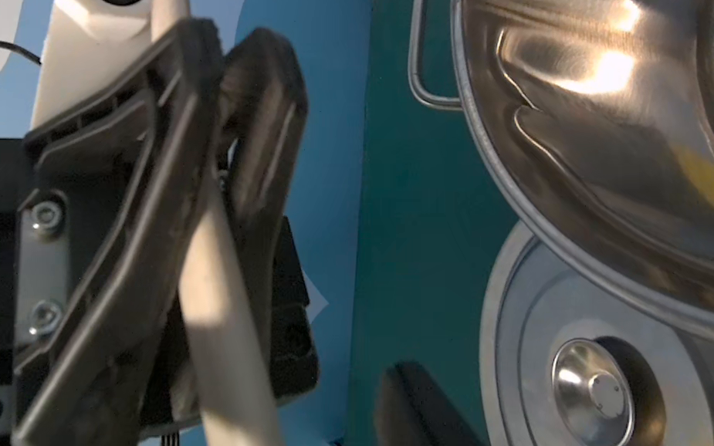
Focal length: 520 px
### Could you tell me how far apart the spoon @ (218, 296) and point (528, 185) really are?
approximately 161 millimeters

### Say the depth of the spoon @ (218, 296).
approximately 92 millimeters

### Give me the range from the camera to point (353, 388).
approximately 703 millimeters

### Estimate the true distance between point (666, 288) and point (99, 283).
approximately 158 millimeters

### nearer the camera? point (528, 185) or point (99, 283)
point (99, 283)

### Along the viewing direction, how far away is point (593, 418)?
approximately 388 millimeters

